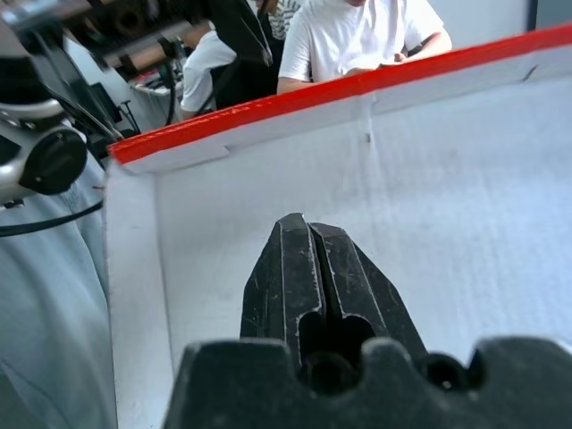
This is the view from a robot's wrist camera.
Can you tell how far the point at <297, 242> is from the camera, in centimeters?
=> 7.6cm.
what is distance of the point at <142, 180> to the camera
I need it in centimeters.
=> 23.9cm.
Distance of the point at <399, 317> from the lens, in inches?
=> 2.5in.
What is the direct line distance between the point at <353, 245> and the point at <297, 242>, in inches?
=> 0.5in.
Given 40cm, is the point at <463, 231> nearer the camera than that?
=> Yep.
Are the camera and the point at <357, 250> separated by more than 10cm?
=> Nope.
